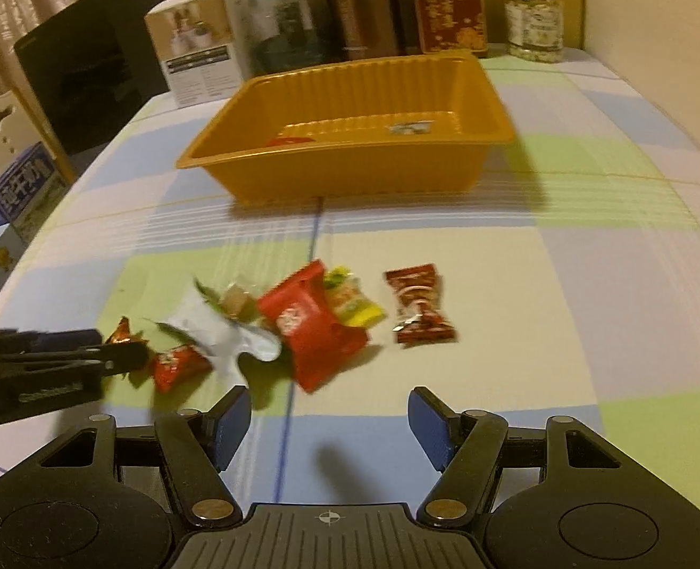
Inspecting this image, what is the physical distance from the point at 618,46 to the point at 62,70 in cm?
113.4

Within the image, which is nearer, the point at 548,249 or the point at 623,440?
the point at 623,440

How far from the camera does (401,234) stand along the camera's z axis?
0.965 ft

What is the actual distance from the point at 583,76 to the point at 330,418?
0.607 meters

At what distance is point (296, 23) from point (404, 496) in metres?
0.600

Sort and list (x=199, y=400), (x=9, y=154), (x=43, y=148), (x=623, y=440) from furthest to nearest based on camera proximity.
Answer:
(x=9, y=154)
(x=43, y=148)
(x=199, y=400)
(x=623, y=440)

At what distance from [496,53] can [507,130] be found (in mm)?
430

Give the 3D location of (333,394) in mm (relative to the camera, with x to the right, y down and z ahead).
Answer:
(-9, 61, 216)

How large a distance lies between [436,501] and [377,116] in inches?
17.33

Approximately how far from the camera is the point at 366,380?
0.719 ft

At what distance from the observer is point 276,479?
18.6 cm

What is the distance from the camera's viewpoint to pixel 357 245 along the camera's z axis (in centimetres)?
29.5

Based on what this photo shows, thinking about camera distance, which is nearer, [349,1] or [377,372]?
[377,372]

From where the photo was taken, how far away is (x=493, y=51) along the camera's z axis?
0.566 m

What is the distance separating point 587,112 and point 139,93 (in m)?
0.857

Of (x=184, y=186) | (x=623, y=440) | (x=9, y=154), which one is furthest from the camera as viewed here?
(x=9, y=154)

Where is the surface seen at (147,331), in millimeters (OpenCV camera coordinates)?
(-149, 34, 267)

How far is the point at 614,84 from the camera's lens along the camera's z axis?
0.454m

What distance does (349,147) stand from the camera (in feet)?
0.894

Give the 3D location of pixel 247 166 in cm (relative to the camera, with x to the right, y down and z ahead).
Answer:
(-8.2, -9.6, 30.6)

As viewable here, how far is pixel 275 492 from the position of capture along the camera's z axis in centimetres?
18.2

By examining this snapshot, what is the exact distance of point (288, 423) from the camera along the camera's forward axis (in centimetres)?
20.8

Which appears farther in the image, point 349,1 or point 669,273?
point 349,1
